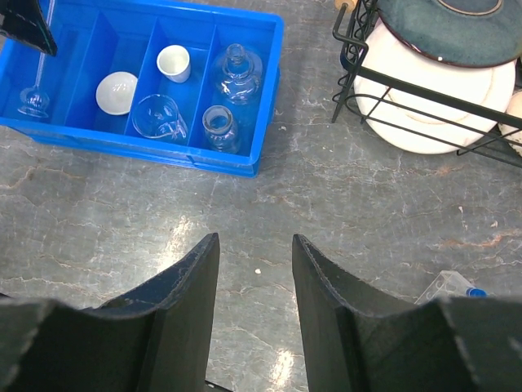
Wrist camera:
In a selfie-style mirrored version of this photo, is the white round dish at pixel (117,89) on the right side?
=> yes
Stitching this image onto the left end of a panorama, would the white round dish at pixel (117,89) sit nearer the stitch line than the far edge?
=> no
